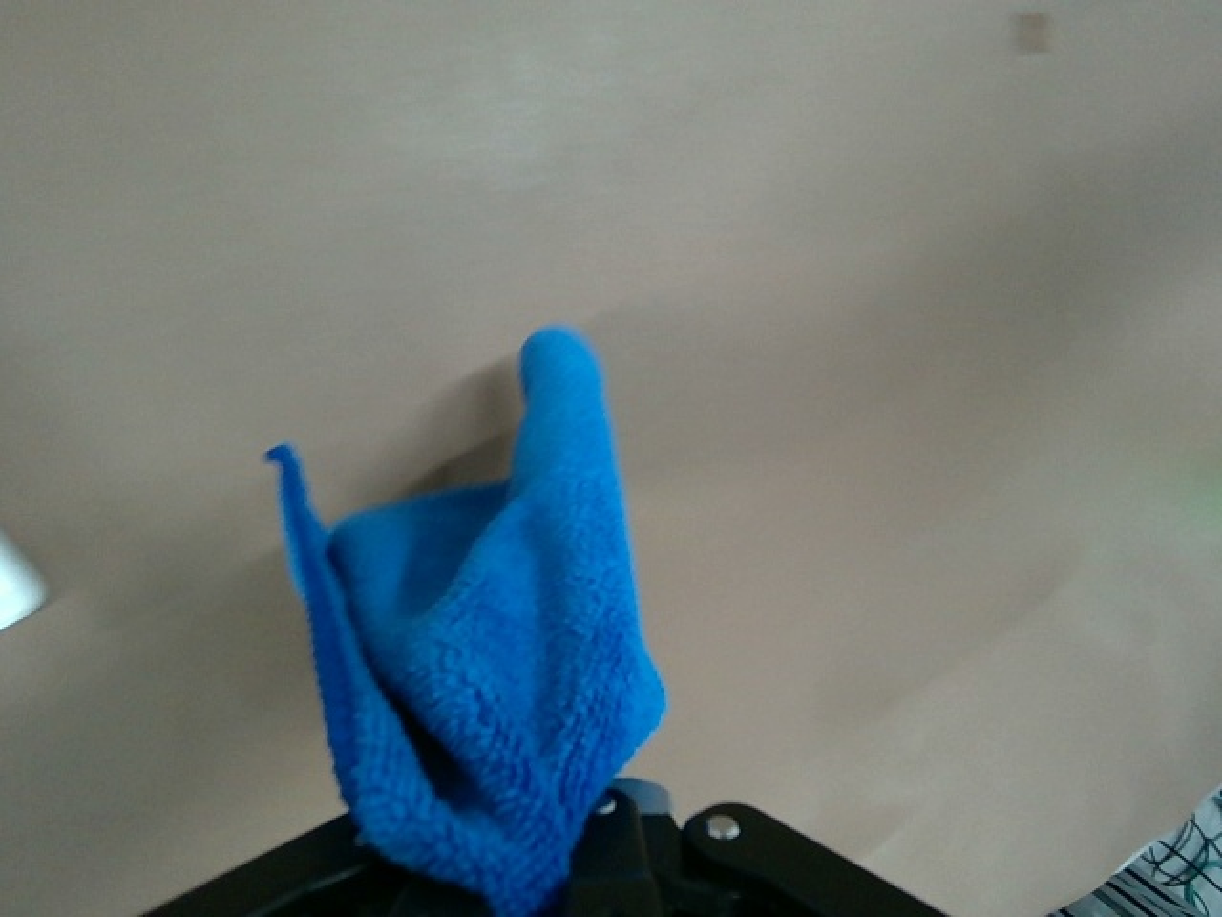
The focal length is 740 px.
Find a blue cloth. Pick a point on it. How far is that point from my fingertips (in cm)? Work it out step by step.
Where the fingertips would meet: at (570, 746), depth ≈ 16.4 cm
Blue cloth: at (489, 682), depth ≈ 11.9 cm
Forward = object depth - fingertip depth = 11.9 - 16.4 = -4.5 cm
Right of the fingertips ≈ -1.0 cm
Down from the fingertips ≈ -2.8 cm
Total distance = √(forward² + right² + down²) = √((-4.5)² + (-1.0)² + (-2.8)²) = 5.4 cm
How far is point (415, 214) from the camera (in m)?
0.368
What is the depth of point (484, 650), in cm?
12.3
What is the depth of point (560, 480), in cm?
16.3
